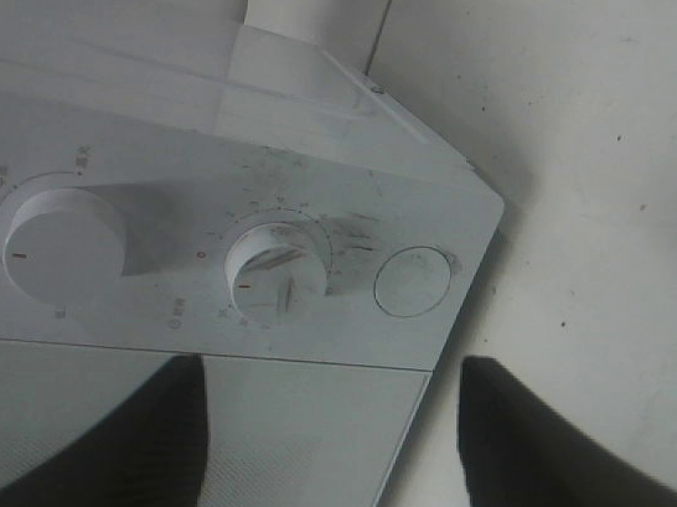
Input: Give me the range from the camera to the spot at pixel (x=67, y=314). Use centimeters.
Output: 23.2 cm
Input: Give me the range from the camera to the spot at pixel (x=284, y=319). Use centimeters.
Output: 23.9 cm
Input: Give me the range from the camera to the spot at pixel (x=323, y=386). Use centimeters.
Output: 28.3 cm
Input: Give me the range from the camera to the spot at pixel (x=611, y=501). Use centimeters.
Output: 7.1 cm
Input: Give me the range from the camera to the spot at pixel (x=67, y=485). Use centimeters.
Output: 7.4 cm
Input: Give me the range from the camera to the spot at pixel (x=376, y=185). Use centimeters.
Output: 24.1 cm
